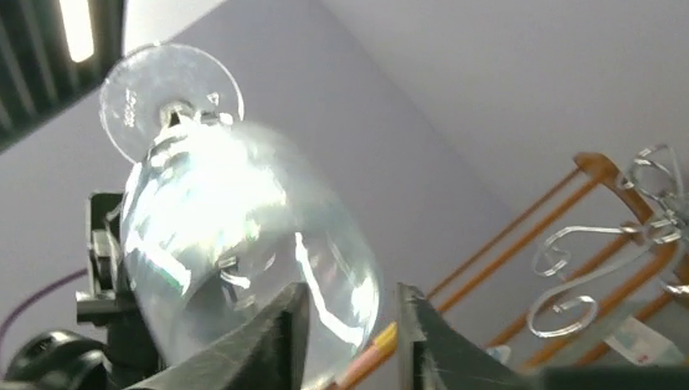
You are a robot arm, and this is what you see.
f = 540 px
Along the camera's viewing axis, pixel (596, 205) is 775 millimetres out.
In this image, pixel (412, 219) is behind pixel (11, 297) by roughly 153 millimetres.
Of pixel (606, 290) and pixel (505, 127), the one with the larger depth is pixel (505, 127).
Between pixel (678, 49) and pixel (418, 326), the nearer to the camera turns out to be pixel (418, 326).
Pixel (678, 49) and pixel (505, 127) sit about 324 millimetres from each other.
The actual distance between pixel (596, 205) and pixel (412, 219) is close to 323 millimetres.
